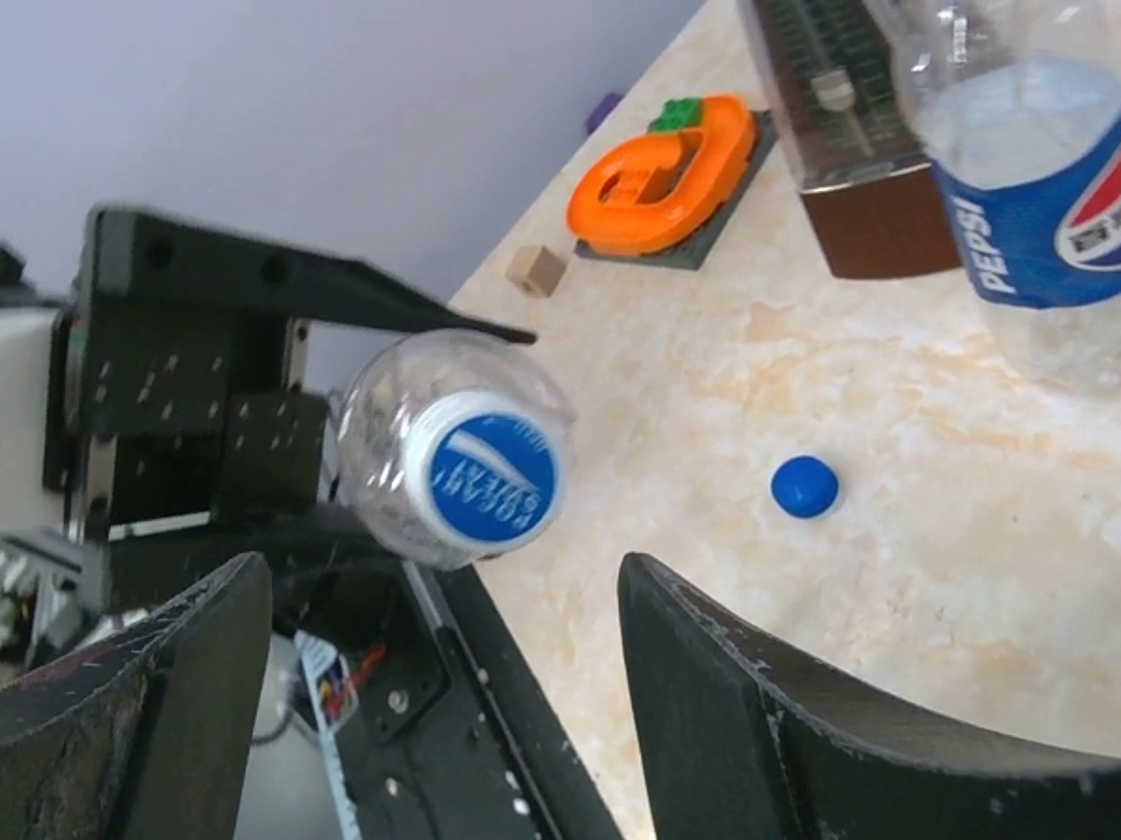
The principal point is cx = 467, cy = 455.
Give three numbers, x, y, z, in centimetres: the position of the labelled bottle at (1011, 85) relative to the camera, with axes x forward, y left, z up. (23.2, -15.8, 10.7)
